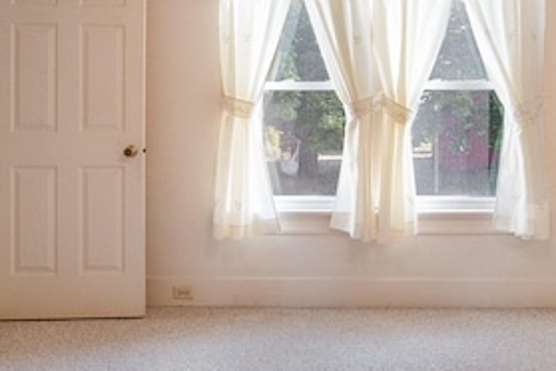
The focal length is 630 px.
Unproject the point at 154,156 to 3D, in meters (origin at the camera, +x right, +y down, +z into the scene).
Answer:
(-0.72, -0.19, 3.99)

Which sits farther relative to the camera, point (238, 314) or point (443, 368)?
point (238, 314)

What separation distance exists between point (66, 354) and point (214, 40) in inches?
73.3

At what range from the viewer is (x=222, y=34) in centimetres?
376

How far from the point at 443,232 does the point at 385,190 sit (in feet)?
1.49

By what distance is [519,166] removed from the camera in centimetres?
353

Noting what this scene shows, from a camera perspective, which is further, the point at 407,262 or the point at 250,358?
the point at 407,262

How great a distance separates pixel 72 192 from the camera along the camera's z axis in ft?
12.5

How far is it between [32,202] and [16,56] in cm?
82

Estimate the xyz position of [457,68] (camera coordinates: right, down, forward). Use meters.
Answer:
(1.10, -0.72, 3.68)

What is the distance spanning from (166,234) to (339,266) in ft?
3.51

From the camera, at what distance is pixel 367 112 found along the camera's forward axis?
3.64m

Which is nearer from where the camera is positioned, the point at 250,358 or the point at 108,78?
the point at 250,358

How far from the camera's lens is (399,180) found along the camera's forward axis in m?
3.63

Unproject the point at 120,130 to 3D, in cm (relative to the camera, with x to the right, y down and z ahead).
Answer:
(-87, -32, 375)

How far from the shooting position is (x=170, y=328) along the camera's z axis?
12.0 feet

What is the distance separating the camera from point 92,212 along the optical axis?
12.5 feet

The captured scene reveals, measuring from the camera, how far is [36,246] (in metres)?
3.86

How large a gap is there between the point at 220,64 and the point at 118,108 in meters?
0.62

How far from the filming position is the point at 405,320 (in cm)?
356

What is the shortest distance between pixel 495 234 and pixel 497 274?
9.5 inches
